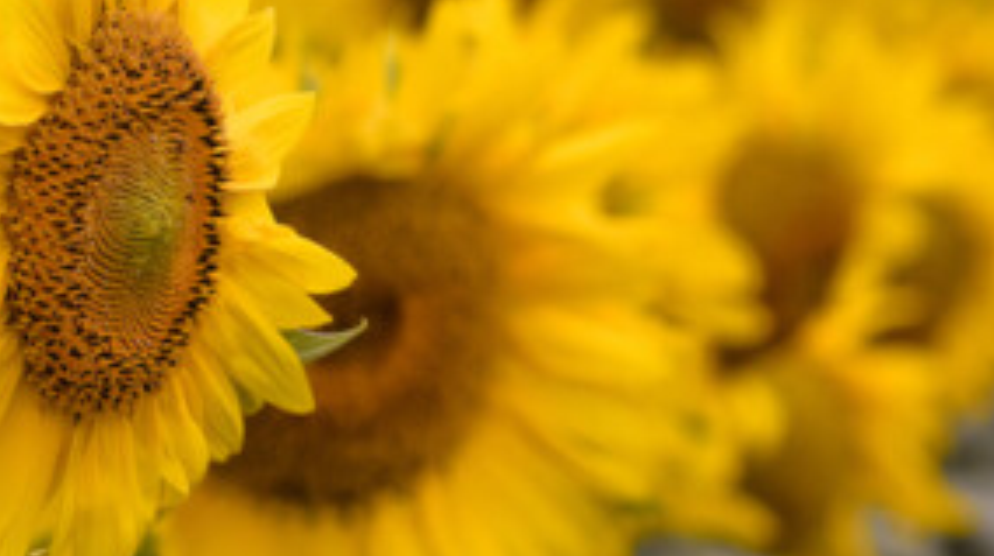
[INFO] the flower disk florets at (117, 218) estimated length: 0.10 meters
